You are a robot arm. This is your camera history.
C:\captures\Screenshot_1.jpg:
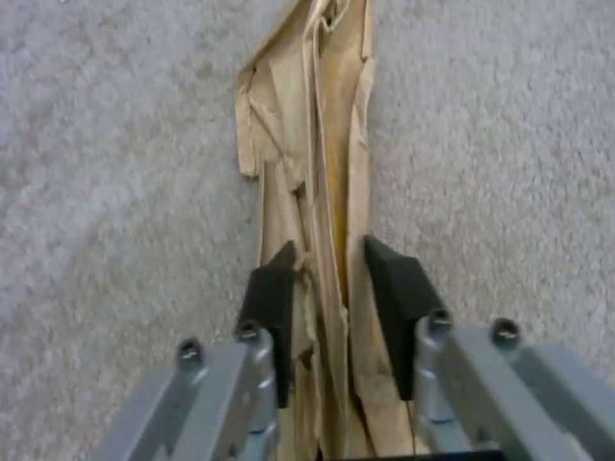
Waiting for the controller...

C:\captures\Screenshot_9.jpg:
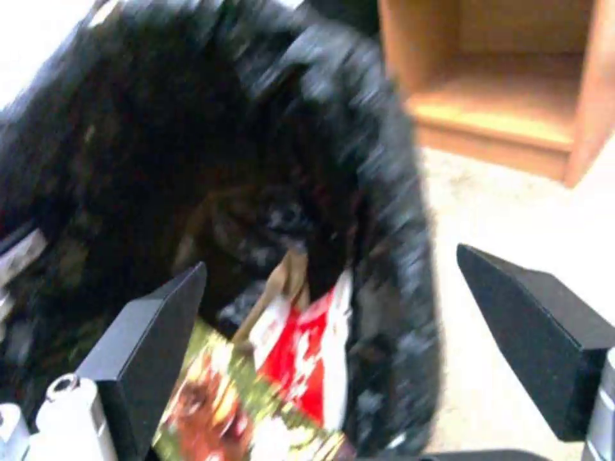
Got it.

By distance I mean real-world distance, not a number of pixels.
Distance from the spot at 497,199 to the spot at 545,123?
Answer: 5.1 inches
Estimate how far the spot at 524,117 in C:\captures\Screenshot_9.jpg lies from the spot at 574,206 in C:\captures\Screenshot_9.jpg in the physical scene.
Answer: 6.1 inches
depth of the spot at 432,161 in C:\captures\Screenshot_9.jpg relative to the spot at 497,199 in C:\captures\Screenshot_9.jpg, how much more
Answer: 5.1 inches
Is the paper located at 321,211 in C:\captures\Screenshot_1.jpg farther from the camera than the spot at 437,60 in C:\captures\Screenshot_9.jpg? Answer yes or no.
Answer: no
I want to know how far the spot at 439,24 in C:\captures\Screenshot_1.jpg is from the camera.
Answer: 7.4 inches
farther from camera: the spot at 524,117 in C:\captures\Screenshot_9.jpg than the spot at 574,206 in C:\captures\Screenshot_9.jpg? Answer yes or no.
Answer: yes
